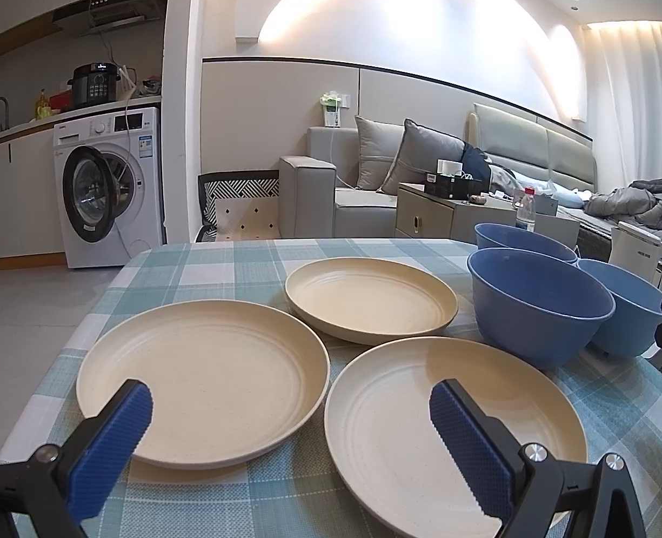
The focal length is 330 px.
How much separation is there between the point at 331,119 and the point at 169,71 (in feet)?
3.450

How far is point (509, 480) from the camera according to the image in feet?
0.193

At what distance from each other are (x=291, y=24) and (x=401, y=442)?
235.0 centimetres

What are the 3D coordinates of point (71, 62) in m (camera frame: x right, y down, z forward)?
(-1.694, -1.463, 1.394)

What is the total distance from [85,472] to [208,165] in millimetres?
2164

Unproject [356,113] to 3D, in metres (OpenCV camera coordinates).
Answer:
(0.192, -1.040, 2.058)

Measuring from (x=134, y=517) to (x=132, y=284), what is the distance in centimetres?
34.2

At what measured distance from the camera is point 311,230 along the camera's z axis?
148.3 centimetres

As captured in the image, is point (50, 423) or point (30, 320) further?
point (30, 320)

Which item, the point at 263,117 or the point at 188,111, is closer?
the point at 188,111

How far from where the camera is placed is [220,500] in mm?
146

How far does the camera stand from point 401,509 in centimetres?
14.6

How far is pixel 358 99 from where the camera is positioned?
2022 millimetres

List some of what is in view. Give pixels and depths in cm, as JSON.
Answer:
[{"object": "woven checked cloth", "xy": [273, 537], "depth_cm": 12.9}]

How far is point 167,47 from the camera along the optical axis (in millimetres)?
1209

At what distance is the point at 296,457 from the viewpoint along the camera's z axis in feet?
0.606

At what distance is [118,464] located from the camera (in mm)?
67

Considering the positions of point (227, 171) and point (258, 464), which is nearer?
point (258, 464)
